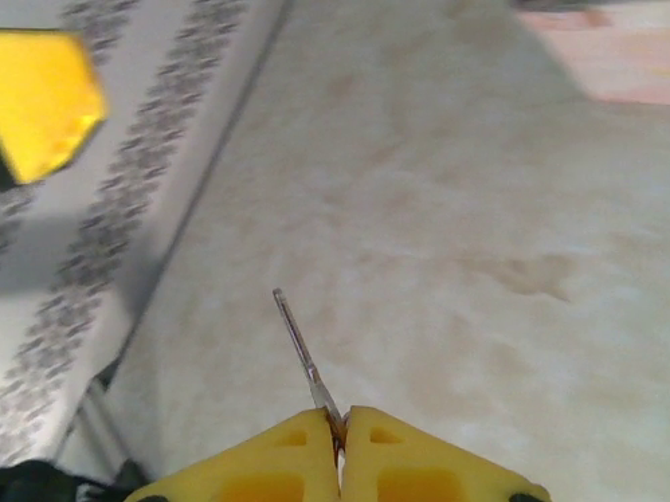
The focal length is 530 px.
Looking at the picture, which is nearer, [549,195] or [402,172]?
[549,195]

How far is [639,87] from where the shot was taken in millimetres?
278

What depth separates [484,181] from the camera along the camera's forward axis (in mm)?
357

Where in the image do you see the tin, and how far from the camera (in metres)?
(653, 47), 0.239 metres

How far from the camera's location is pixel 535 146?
336 mm

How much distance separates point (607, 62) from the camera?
26.8 cm

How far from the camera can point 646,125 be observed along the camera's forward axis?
11.28 inches

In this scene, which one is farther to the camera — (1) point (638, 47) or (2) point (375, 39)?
(2) point (375, 39)

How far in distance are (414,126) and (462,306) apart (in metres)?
0.173

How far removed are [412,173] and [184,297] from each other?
0.338 metres

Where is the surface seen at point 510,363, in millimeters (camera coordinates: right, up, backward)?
(97, -61, -292)

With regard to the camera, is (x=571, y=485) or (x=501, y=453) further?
(x=501, y=453)

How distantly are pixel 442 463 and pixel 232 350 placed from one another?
0.446 m

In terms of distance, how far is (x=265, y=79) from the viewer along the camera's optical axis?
0.707m

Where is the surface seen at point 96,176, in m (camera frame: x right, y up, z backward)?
(-0.319, 0.100, -0.698)

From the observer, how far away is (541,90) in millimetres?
350

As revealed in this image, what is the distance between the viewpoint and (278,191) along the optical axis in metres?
0.557

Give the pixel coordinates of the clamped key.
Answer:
[302, 363]

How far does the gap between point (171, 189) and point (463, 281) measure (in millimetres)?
540
